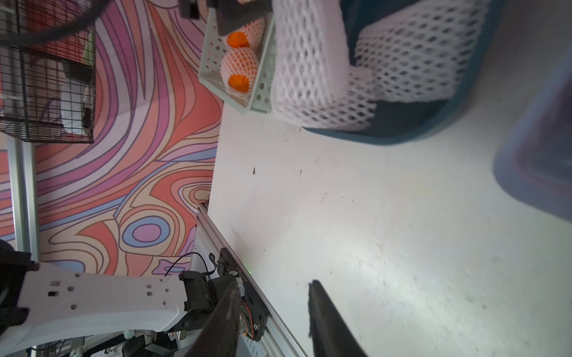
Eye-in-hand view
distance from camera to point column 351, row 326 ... 24.6 centimeters
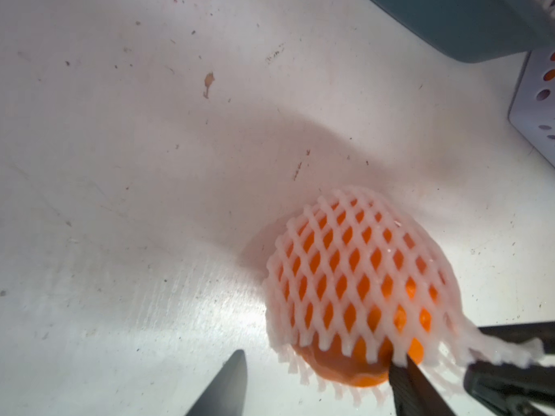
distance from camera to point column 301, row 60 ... 13.7 centimeters
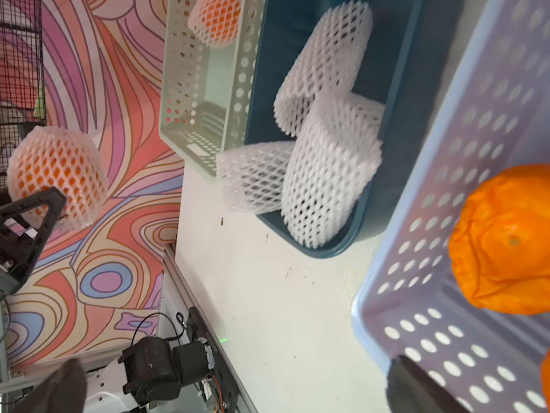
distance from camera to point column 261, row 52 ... 31.2 centimeters
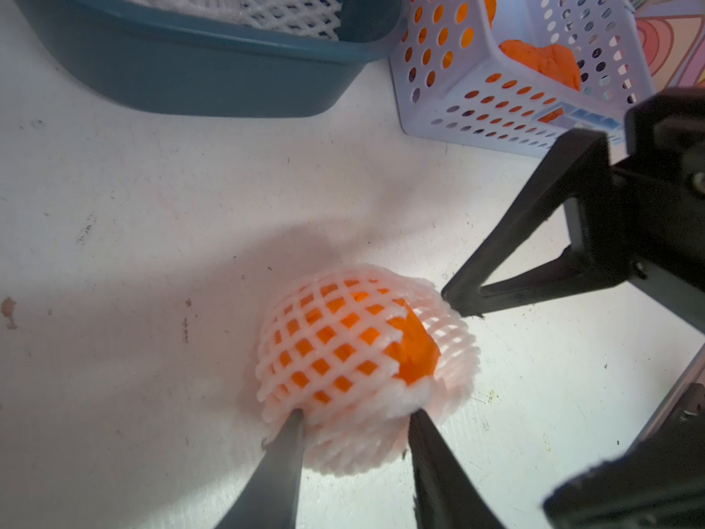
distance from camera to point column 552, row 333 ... 26.1 centimeters
